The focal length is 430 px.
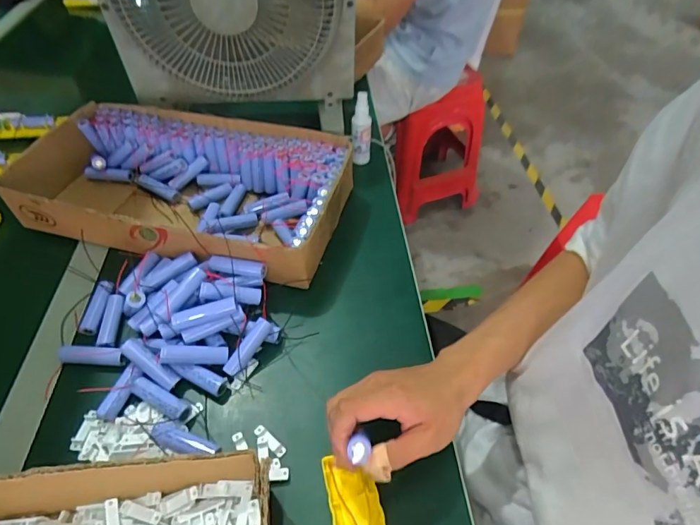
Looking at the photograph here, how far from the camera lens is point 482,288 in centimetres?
147.6

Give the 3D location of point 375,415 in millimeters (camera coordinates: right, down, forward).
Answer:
(20, 122, 344)

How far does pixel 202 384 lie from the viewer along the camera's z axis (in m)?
0.439

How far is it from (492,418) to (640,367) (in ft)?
0.828

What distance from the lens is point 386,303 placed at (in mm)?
541

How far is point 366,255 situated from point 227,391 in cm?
24.6

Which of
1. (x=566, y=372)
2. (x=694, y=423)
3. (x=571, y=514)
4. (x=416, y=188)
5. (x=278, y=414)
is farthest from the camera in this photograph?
(x=416, y=188)

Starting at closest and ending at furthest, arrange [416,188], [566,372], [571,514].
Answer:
[571,514] < [566,372] < [416,188]

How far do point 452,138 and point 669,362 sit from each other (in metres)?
1.892

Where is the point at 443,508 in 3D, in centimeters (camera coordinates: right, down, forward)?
(8.2, 21.4, 37.6)

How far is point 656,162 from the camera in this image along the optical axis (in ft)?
1.007

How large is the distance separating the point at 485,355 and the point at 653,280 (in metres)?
0.165

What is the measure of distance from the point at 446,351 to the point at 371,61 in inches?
31.55

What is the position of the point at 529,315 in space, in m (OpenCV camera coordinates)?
(0.181, 0.053, 0.430)

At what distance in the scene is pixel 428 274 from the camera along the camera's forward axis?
4.996 feet

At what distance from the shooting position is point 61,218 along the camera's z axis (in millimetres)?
543

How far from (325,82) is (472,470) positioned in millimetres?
629

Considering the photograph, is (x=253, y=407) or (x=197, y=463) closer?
(x=197, y=463)

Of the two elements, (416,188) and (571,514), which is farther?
(416,188)

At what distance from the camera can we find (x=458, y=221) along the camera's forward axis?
1.739 meters

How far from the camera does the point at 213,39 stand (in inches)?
25.55

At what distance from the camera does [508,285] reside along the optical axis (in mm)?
1471
